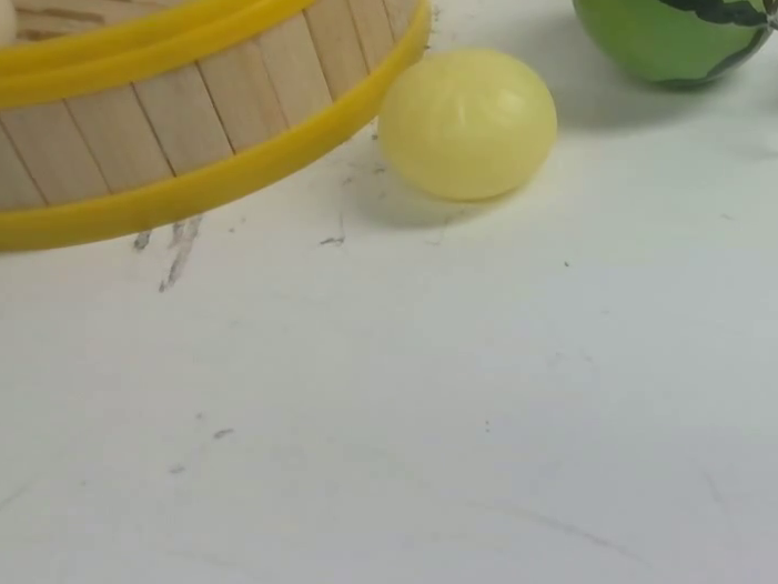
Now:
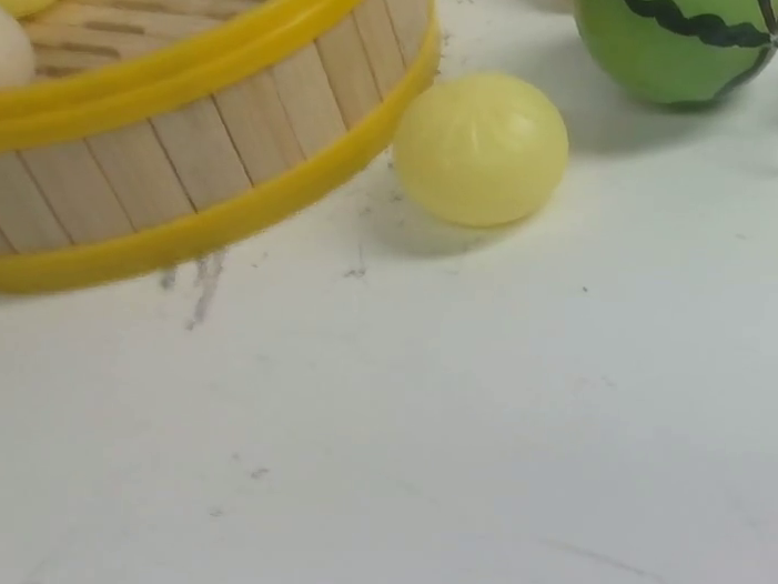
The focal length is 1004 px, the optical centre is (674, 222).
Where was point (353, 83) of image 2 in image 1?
[340, 55]
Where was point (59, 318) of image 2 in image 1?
[35, 283]
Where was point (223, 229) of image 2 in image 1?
[205, 198]
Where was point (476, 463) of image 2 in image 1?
[454, 437]
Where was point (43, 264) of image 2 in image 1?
[21, 229]
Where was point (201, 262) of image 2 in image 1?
[177, 226]
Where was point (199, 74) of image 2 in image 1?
[182, 38]
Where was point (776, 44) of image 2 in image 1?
[772, 25]
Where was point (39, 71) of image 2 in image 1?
[20, 35]
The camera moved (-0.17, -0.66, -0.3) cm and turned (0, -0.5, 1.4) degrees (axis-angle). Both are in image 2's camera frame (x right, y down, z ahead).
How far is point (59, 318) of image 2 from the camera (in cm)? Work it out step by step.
In image 1: (35, 283)
Lens distortion: small
Without the rotation = (35, 283) rotated by (0, 0.5, -1.4) degrees = (49, 298)
Parallax in y = 298 - 318 = -20 px
Pixels from centre = 298 - 222 = 76 px
Depth = (focal length * move down - pixels from centre * move ahead) / parallax = (1004 * (-0.66) - 76 * (-0.3)) / (-20) = (-662.64 - (-22.8)) / (-20) = -639.84 / (-20) = 32.0 cm
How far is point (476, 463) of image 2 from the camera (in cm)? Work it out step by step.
In image 1: (454, 437)
Lens distortion: small
Without the rotation = (454, 437) rotated by (0, 0.5, -1.4) degrees = (468, 442)
Parallax in y = 442 - 463 = -21 px
Pixels from centre = 442 - 222 = 220 px
Depth = (focal length * move down - pixels from centre * move ahead) / parallax = (1004 * (-0.66) - 220 * (-0.3)) / (-21) = (-662.64 - (-66)) / (-21) = -596.64 / (-21) = 28.4 cm
